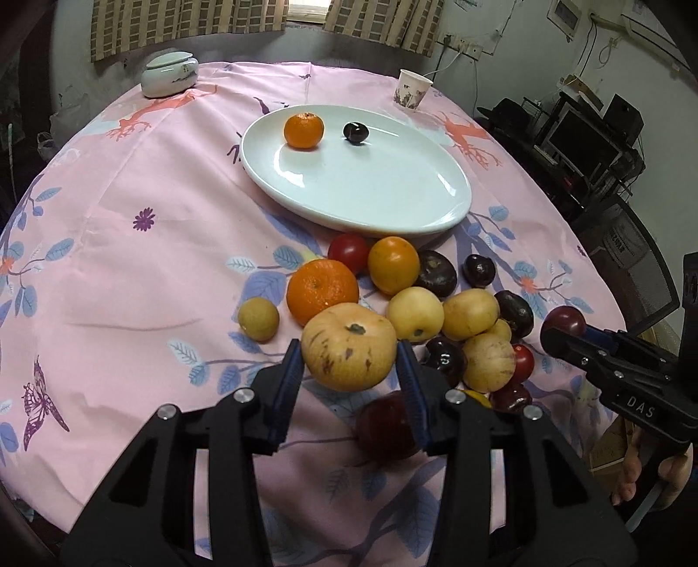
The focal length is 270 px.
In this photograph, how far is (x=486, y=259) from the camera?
225 millimetres

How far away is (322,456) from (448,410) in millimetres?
86

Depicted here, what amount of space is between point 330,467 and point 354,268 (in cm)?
13.1

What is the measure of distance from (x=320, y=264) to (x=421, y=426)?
0.379 ft

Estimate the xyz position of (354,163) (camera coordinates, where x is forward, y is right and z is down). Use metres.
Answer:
(0.290, 0.006, -0.131)

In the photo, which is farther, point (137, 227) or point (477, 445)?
point (137, 227)

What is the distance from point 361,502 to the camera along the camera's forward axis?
0.098 metres

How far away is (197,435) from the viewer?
60 mm

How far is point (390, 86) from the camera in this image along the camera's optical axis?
0.562m

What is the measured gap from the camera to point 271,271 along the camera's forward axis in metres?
0.190

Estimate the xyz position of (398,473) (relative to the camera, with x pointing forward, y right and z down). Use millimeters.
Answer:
(111, 26, 102)

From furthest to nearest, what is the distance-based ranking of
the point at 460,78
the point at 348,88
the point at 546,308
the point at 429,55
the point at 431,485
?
1. the point at 460,78
2. the point at 429,55
3. the point at 348,88
4. the point at 546,308
5. the point at 431,485

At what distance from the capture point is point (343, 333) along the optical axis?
10.8cm

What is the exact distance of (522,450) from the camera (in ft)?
0.164

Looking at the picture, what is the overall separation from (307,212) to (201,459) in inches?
7.07

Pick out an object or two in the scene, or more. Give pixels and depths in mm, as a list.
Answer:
- white plate (371, 192): 265 mm
- dark cherry (354, 132): 302 mm
- yellow speckled fruit (349, 347): 103 mm

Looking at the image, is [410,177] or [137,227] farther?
[410,177]

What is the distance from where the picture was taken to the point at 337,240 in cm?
19.4
